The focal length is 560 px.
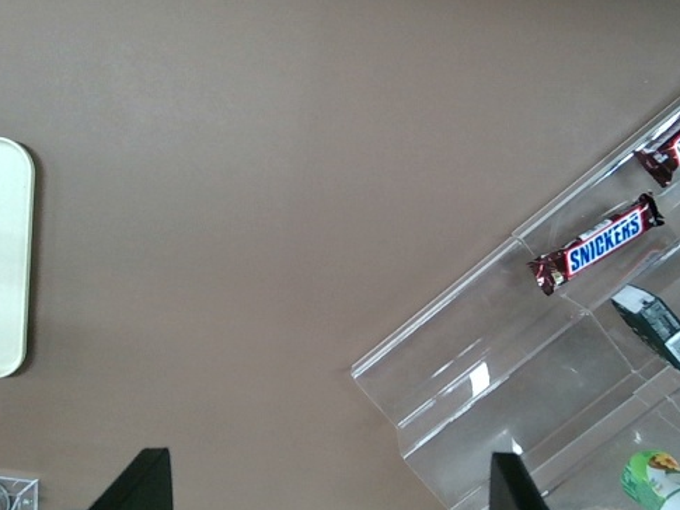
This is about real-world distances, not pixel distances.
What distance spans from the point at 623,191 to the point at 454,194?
6.88 inches

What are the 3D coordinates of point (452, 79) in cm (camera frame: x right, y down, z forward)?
(11.6, -18.2, 57.2)

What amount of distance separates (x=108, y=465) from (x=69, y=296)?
7.87 inches

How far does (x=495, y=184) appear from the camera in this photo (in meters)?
0.583

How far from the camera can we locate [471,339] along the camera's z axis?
59.3 centimetres

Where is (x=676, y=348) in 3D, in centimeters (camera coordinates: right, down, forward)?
(27.3, 7.6, 43.6)

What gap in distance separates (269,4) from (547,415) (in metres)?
0.526

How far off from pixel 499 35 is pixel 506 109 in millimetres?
74

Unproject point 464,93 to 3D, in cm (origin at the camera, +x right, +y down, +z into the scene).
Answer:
(13.0, -16.9, 57.3)

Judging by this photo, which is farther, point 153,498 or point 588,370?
point 588,370

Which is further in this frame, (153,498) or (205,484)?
(205,484)

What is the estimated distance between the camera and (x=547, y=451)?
1.962ft

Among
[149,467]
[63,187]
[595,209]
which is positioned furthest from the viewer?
[63,187]

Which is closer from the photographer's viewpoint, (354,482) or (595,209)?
(595,209)

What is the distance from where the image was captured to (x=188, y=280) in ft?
2.028

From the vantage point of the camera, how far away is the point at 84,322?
634mm

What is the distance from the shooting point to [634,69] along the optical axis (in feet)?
1.836

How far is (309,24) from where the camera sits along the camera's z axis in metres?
0.576

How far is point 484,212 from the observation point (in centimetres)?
58.7

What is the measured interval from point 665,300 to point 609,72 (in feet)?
0.809

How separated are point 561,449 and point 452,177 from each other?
32.0 centimetres

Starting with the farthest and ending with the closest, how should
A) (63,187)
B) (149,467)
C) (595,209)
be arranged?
(63,187) → (595,209) → (149,467)

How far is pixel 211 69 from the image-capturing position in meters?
0.590
